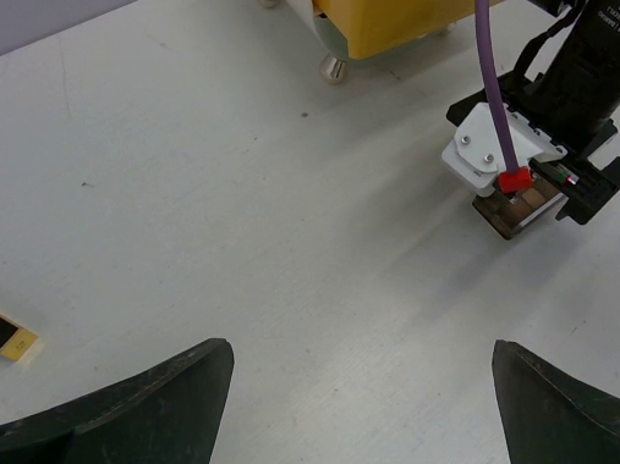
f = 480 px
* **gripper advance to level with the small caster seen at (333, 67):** 16.1 inches
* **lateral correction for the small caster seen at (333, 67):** left
